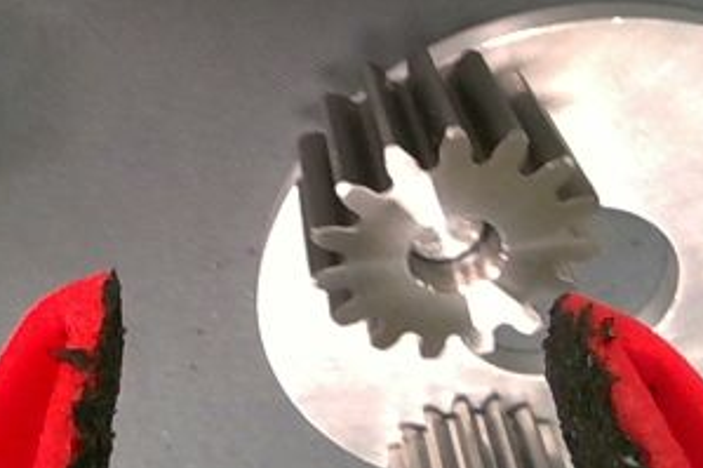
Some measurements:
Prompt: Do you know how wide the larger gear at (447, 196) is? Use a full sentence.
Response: The physical width of the larger gear at (447, 196) comes out to 48 millimetres.

